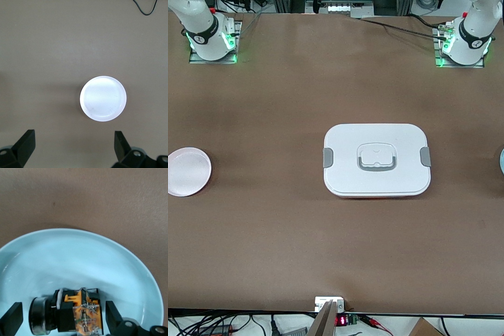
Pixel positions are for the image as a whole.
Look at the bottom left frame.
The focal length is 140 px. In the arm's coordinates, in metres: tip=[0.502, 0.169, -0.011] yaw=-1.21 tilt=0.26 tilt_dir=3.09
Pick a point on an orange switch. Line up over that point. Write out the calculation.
Orange switch: pixel (78, 313)
Where the gripper would land: (64, 305)
Error right in the image ~ 0.017 m
Error up in the image ~ 0.018 m (measured parallel to the ground, though from here the point appears below the landing spot)
Image right, in the arm's axes = (cos(yaw), sin(yaw)) = (cos(-1.21), sin(-1.21)) = (0.353, -0.936)
Image up, in the arm's axes = (-sin(yaw), cos(yaw)) = (0.936, 0.353)
Move = error right * image right + error up * image up = 0.017 * (0.353, -0.936) + 0.018 * (0.936, 0.353) = (0.023, -0.010) m
Goal = tip + move = (0.502, 0.169) + (0.023, -0.010) = (0.525, 0.159) m
Distance to move = sqrt(0.023**2 + (-0.010)**2) = 0.025 m
Already lined up (within 0.02 m)? 0.025 >= 0.02, so no
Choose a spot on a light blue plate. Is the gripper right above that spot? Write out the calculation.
Light blue plate: pixel (65, 256)
Where the gripper would land: (64, 305)
Error right in the image ~ 0.004 m
Error up in the image ~ 0.061 m
Image right, in the arm's axes = (cos(yaw), sin(yaw)) = (cos(-1.21), sin(-1.21)) = (0.353, -0.936)
Image up, in the arm's axes = (-sin(yaw), cos(yaw)) = (0.936, 0.353)
Move = error right * image right + error up * image up = 0.004 * (0.353, -0.936) + 0.061 * (0.936, 0.353) = (0.059, 0.018) m
Goal = tip + move = (0.502, 0.169) + (0.059, 0.018) = (0.561, 0.187) m
Distance to move = sqrt(0.059**2 + 0.018**2) = 0.062 m
Lined up (within 0.02 m)? 0.062 >= 0.02, so no
